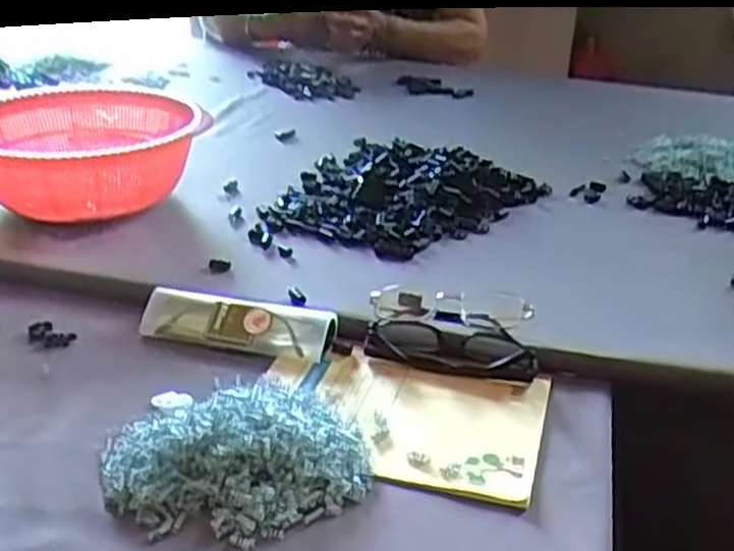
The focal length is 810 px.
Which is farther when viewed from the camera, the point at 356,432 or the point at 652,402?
the point at 652,402

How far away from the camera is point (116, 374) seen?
62.5 centimetres

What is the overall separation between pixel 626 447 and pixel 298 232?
36.8 cm

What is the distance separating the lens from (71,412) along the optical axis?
0.58 meters

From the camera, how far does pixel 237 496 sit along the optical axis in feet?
1.61

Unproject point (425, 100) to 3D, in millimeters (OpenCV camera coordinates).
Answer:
(94, -283, 1307)

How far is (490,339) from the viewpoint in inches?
24.81

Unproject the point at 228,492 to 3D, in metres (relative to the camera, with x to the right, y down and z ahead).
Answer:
(-0.083, 0.130, 0.493)

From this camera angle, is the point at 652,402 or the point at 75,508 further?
the point at 652,402

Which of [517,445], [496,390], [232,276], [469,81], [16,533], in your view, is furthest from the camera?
[469,81]

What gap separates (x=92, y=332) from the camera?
676mm

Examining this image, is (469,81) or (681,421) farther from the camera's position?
(469,81)

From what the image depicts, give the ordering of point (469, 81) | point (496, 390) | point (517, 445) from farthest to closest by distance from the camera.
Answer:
point (469, 81)
point (496, 390)
point (517, 445)

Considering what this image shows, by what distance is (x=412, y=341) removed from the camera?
63.1 centimetres

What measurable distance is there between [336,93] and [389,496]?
898mm

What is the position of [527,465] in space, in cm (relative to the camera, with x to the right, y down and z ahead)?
(10.6, 12.5, 52.8)

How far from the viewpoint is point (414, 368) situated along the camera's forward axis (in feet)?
2.04

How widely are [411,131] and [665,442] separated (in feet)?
2.88

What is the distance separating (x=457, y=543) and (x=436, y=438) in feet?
0.29

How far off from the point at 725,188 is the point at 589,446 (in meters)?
0.52

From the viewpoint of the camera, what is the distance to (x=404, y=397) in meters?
0.60

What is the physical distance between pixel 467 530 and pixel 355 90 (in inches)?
37.34

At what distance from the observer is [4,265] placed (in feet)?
2.48
